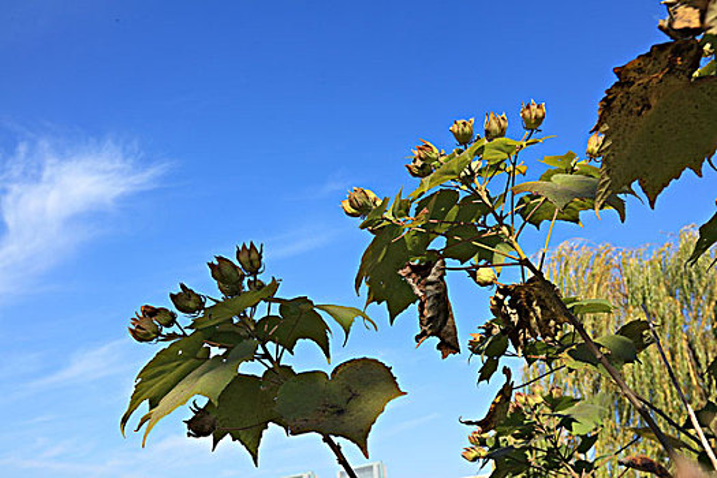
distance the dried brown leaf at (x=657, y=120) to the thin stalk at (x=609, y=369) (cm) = 34.8
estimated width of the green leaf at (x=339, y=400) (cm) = 10.3
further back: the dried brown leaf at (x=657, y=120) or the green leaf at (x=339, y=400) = green leaf
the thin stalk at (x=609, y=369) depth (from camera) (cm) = 100.5
